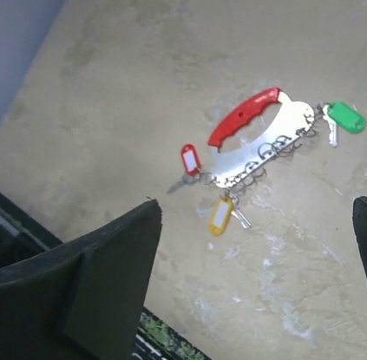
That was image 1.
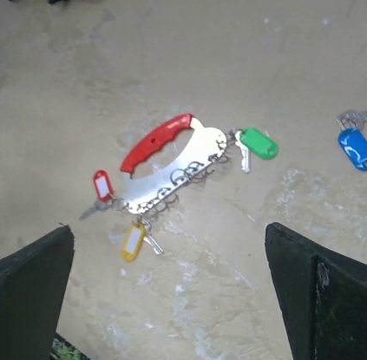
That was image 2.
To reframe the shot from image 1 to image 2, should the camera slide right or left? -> right
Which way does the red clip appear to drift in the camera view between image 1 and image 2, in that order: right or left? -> left
